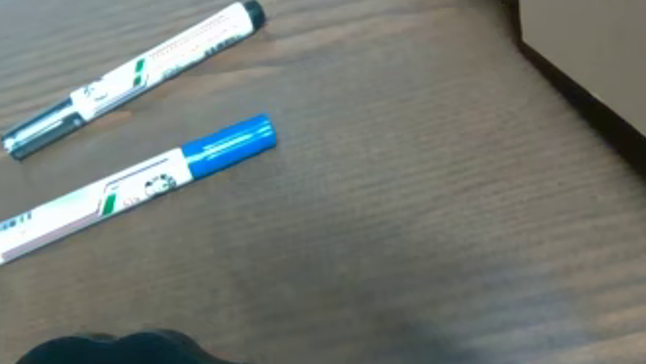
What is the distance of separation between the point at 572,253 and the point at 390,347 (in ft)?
0.225

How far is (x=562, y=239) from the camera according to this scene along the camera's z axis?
21.9 centimetres

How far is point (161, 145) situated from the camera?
0.929 ft

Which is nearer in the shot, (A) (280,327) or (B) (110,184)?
(A) (280,327)

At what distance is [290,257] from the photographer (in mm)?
234

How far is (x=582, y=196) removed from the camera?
0.228 metres

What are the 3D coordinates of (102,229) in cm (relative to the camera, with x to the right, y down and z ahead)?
(-9.2, 2.0, 25.9)

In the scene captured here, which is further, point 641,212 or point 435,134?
point 435,134

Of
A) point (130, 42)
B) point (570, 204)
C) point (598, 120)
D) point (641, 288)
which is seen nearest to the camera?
point (641, 288)

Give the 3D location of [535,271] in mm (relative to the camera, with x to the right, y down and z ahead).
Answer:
(70, 30, 214)

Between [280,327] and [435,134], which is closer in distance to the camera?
[280,327]

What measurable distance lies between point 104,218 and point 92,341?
0.064 metres

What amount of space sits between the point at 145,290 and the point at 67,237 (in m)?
0.050

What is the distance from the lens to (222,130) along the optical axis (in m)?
0.265

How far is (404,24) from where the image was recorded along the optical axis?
30.3 cm

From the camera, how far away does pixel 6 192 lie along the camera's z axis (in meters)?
0.284

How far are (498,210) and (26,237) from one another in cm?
18.4

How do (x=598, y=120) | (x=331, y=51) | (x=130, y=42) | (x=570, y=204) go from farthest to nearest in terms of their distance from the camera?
(x=130, y=42)
(x=331, y=51)
(x=598, y=120)
(x=570, y=204)

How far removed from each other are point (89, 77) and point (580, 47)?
0.230 meters

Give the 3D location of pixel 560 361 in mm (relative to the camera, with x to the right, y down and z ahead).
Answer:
(72, 55, 194)

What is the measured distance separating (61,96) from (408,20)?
0.574 feet

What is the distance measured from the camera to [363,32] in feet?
1.002

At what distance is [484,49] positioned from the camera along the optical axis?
0.929 feet
